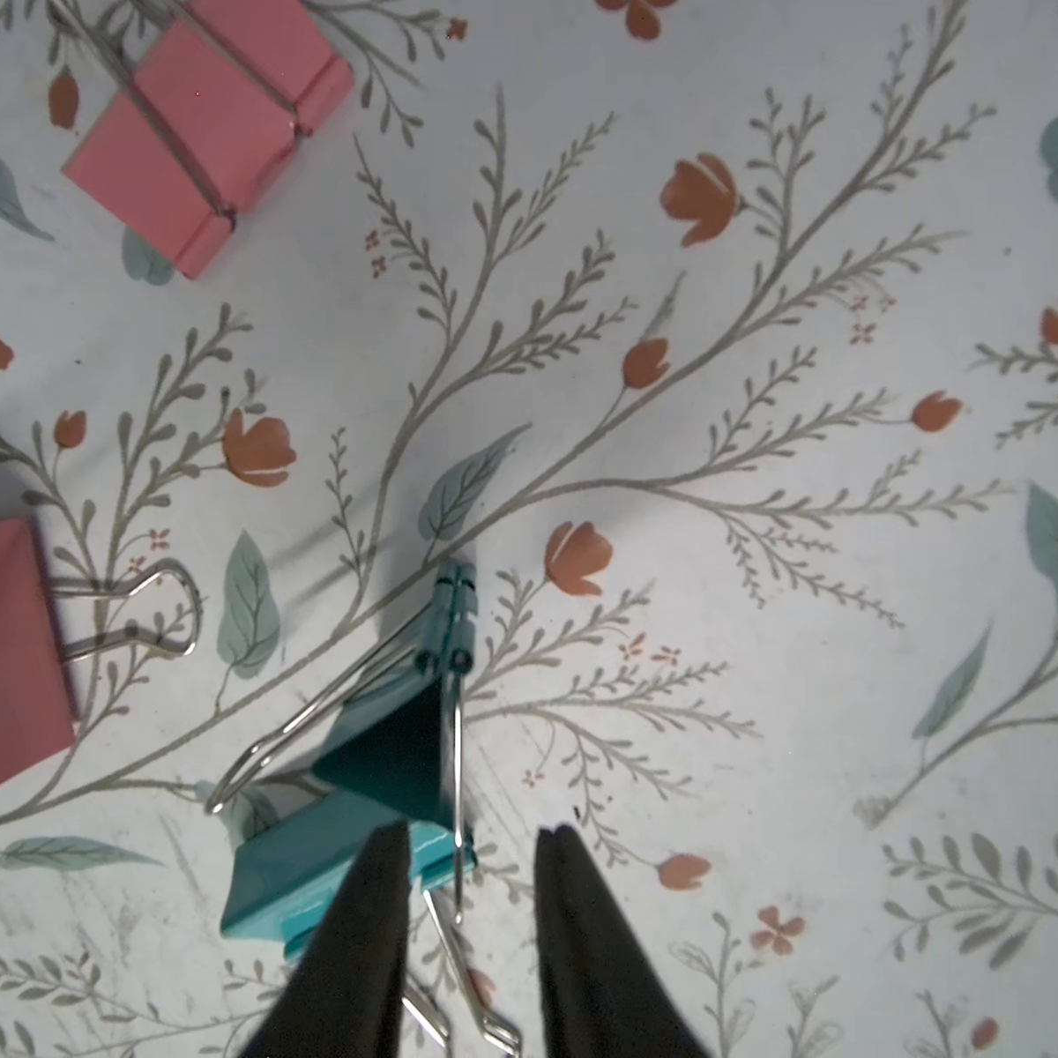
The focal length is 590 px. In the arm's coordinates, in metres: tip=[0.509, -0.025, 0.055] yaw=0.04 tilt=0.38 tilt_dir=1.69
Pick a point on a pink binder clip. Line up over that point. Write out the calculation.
Pink binder clip: at (242, 78)
Going straight down, the gripper lands at: (489, 737)
Gap right in the image ≈ -0.045 m
Gap up in the image ≈ 0.125 m
Image right, in the arm's axes = (cos(yaw), sin(yaw)) = (cos(0.04), sin(0.04)) = (0.999, 0.040)
Image up, in the arm's axes = (-sin(yaw), cos(yaw)) = (-0.040, 0.999)
Move = gap right × image right + gap up × image up = -0.045 × (0.999, 0.040) + 0.125 × (-0.040, 0.999) = (-0.050, 0.123) m
Goal = tip + move = (0.509, -0.025) + (-0.050, 0.123) = (0.459, 0.098) m
Length of the move = √((-0.050)² + 0.123²) = 0.133 m
Already lined up (within 0.02 m)? 0.133 ≥ 0.02, so no
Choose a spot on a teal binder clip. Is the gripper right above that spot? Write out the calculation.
Teal binder clip: at (401, 755)
Going straight down, the gripper lands at: (489, 737)
Gap right in the image ≈ -0.011 m
Gap up in the image ≈ 0.018 m, after correcting for the viewing angle (in raw pixels, the point is below the landing spot)
Image right, in the arm's axes = (cos(yaw), sin(yaw)) = (cos(0.04), sin(0.04)) = (0.999, 0.040)
Image up, in the arm's axes = (-sin(yaw), cos(yaw)) = (-0.040, 0.999)
Move = gap right × image right + gap up × image up = -0.011 × (0.999, 0.040) + 0.018 × (-0.040, 0.999) = (-0.012, 0.018) m
Goal = tip + move = (0.509, -0.025) + (-0.012, 0.018) = (0.497, -0.007) m
Length of the move = √((-0.012)² + 0.018²) = 0.022 m
Lined up (within 0.02 m)? 0.022 ≥ 0.02, so no
